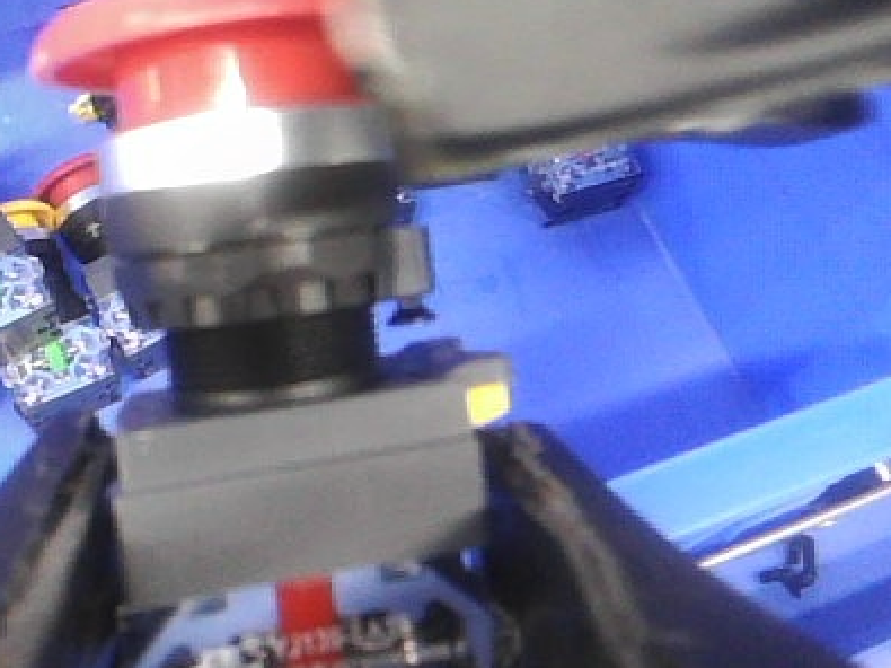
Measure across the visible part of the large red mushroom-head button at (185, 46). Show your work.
Real span ≈ 3.1 cm
Opposite edges: (31, 64), (325, 30)
Span in pixels = √((325 - 31)² + (64 - 30)²) = 296 px
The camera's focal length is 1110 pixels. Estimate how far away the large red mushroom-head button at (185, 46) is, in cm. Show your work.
Distance = focal length × real span / span in pixels = 1110 × 3.1 / 296 = 11.6 cm
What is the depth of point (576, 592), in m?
0.088
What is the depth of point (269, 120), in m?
0.107
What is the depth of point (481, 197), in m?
0.432
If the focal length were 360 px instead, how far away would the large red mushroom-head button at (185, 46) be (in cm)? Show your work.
Distance = focal length × real span / span in pixels = 360 × 3.1 / 296 = 3.8 cm
